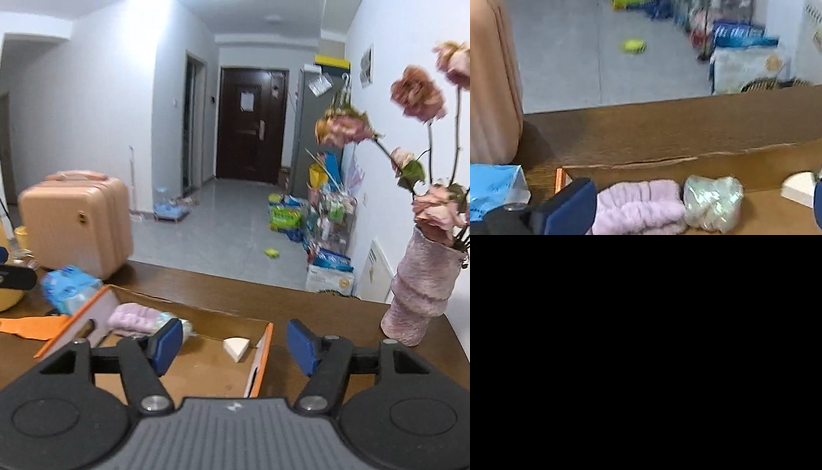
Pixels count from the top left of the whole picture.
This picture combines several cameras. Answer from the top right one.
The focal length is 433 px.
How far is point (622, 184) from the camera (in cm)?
44.9
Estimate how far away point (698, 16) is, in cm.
230.6
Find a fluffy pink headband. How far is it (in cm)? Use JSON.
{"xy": [639, 210], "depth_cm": 42.6}
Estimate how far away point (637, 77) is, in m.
2.137
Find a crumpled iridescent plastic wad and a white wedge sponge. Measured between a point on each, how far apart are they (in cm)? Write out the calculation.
Crumpled iridescent plastic wad: pixel (713, 202), depth ~ 43.0 cm
White wedge sponge: pixel (798, 186), depth ~ 49.4 cm
Offset across the image ~ 10.1 cm
Depth offset = 49.4 - 43.0 = 6.4 cm
Distance = sqrt(offset across the image**2 + depth offset**2) = sqrt(10.1**2 + 6.4**2) = 12.0 cm
